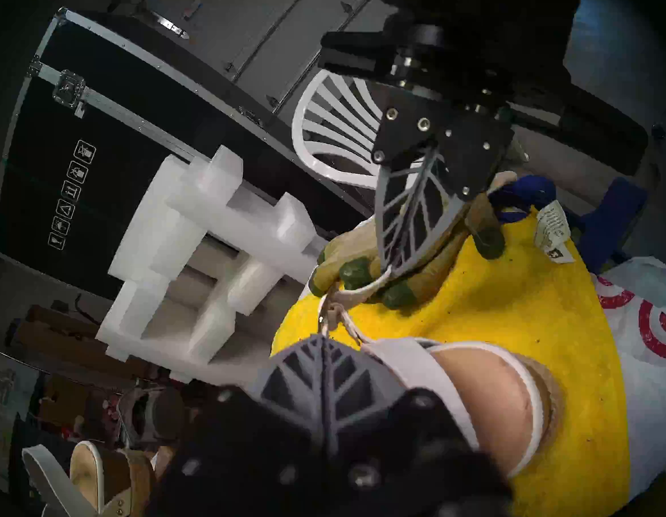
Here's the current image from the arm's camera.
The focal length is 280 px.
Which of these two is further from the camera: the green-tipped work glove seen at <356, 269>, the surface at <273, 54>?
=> the surface at <273, 54>
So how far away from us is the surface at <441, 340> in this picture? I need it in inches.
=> 7.4 inches
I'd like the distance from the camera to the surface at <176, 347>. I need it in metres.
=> 0.950 metres
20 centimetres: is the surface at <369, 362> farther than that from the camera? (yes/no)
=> no
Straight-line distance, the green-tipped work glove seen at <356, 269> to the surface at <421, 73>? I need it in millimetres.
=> 131 millimetres
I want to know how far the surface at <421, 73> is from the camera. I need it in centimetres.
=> 9.2 centimetres
